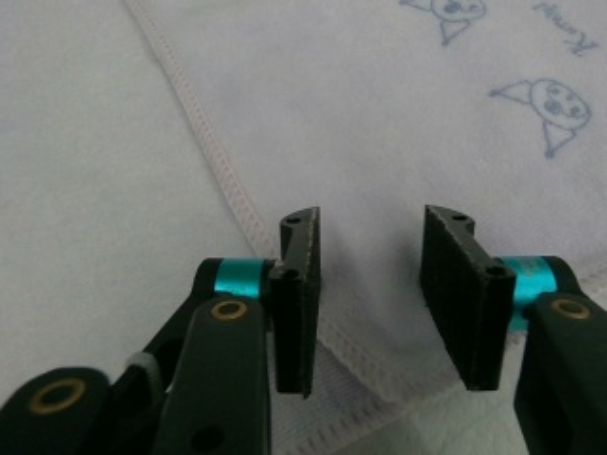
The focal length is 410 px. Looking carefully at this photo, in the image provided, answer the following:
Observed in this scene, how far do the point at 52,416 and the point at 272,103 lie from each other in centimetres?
11.0

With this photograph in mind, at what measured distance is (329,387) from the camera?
100 mm

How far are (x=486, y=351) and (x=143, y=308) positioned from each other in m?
0.087

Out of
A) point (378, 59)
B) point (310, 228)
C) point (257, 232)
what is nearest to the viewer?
point (310, 228)

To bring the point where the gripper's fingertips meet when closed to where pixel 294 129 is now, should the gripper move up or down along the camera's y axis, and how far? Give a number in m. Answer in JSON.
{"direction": "up", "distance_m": 0.038}

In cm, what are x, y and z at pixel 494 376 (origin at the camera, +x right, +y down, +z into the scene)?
(3.3, 2.6, 7.0)

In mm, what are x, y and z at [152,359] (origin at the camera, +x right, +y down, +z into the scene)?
(-23, 20, 64)

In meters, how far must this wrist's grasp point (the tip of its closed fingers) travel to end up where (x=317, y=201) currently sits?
0.021

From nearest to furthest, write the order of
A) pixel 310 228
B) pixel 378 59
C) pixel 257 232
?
pixel 310 228 < pixel 257 232 < pixel 378 59

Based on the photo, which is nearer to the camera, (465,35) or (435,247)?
(435,247)

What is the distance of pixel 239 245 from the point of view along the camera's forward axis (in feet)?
0.367

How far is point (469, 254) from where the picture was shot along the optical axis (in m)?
0.071

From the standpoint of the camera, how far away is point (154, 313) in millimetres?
113

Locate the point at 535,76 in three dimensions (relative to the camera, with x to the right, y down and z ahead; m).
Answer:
(0.077, -0.050, 0.131)

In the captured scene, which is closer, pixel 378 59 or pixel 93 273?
pixel 93 273

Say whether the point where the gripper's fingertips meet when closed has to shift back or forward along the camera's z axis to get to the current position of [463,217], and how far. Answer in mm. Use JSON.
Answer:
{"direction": "back", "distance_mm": 24}

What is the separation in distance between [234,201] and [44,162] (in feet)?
0.221

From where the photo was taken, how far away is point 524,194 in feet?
0.377

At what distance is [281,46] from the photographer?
0.147m

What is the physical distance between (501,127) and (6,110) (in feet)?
0.555

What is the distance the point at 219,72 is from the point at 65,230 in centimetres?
7.2

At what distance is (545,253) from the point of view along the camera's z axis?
0.103 metres

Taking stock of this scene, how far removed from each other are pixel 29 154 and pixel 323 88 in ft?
0.329

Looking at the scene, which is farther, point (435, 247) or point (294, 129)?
point (294, 129)

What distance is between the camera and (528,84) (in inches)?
5.13

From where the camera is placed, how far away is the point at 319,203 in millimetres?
121

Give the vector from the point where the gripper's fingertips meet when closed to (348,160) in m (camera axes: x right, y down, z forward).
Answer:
(-0.002, -0.027, 0.015)
